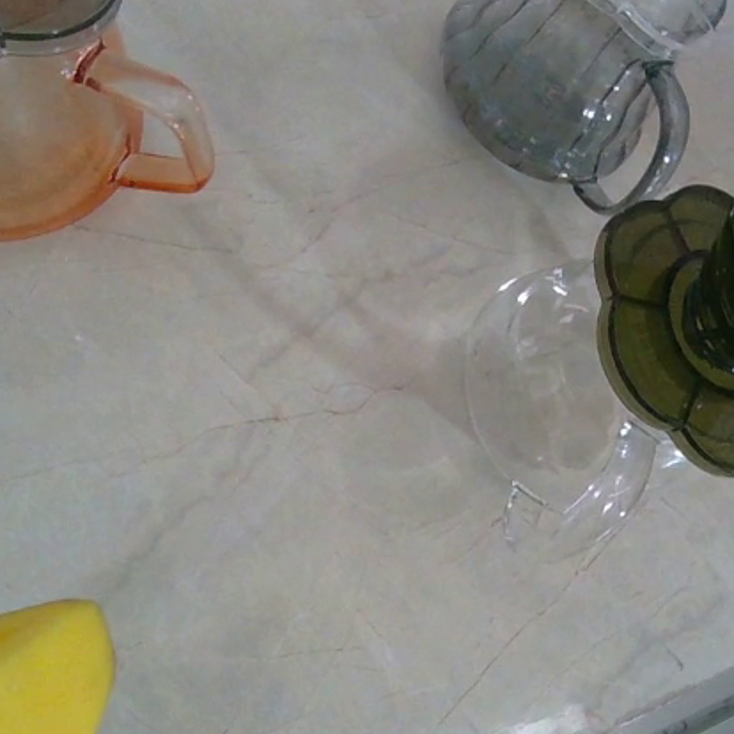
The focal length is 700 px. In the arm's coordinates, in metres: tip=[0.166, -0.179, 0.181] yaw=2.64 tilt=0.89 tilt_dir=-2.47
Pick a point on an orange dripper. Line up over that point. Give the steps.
Orange dripper: pixel (2, 140)
Spot straight below the gripper: (244, 627)
Gap right in the image ~ -0.097 m
Gap up in the image ~ 0.153 m
Image right, in the arm's axes = (cos(yaw), sin(yaw)) = (cos(2.64), sin(2.64)) = (-0.877, 0.481)
Image up, in the arm's axes = (-sin(yaw), cos(yaw)) = (-0.481, -0.877)
Move = gap right * image right + gap up * image up = -0.097 * (-0.877, 0.481) + 0.153 * (-0.481, -0.877) = (0.011, -0.181) m
Target = tip + move = (0.166, -0.179) + (0.011, -0.181) = (0.177, -0.360) m
Distance to move = sqrt(0.011**2 + (-0.181)**2) = 0.181 m
Lined up already (within 0.02 m)? 0.181 >= 0.02, so no
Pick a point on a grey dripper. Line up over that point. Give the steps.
Grey dripper: pixel (561, 52)
Spot straight below the gripper: (244, 627)
Gap right in the image ~ 0.091 m
Gap up in the image ~ 0.215 m
Image right, in the arm's axes = (cos(yaw), sin(yaw)) = (cos(2.64), sin(2.64)) = (-0.877, 0.481)
Image up, in the arm's axes = (-sin(yaw), cos(yaw)) = (-0.481, -0.877)
Move = gap right * image right + gap up * image up = 0.091 * (-0.877, 0.481) + 0.215 * (-0.481, -0.877) = (-0.183, -0.145) m
Target = tip + move = (0.166, -0.179) + (-0.183, -0.145) = (-0.017, -0.324) m
Distance to move = sqrt((-0.183)**2 + (-0.145)**2) = 0.233 m
Lined up already (within 0.02 m)? 0.233 >= 0.02, so no
